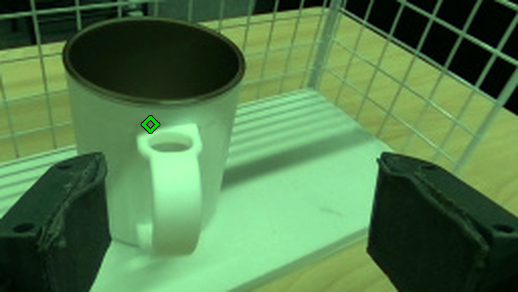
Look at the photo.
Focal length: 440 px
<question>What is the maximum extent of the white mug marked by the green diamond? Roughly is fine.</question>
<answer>12 cm</answer>
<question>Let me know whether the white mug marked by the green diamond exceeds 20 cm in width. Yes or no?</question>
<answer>no</answer>
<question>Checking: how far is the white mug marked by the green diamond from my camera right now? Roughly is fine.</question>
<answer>19 cm</answer>
